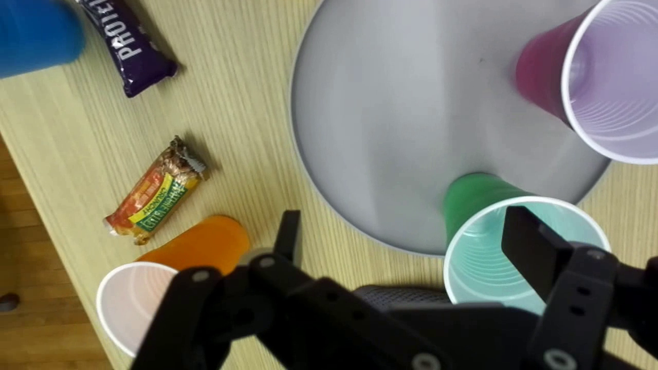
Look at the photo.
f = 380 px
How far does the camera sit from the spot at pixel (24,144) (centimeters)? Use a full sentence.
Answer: Looking through the camera, the spot at pixel (24,144) is about 37.8 centimeters away.
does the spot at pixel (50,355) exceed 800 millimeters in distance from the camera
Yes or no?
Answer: yes
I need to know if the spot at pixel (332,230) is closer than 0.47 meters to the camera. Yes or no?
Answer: yes
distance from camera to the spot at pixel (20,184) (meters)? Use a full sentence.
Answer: The estimated depth of the spot at pixel (20,184) from the camera is 1.318 meters.
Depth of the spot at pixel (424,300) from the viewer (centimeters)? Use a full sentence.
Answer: The depth of the spot at pixel (424,300) is 36.0 centimeters.
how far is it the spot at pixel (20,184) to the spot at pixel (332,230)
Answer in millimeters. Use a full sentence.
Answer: Going straight from the spot at pixel (20,184) to the spot at pixel (332,230) covers 1448 millimeters.
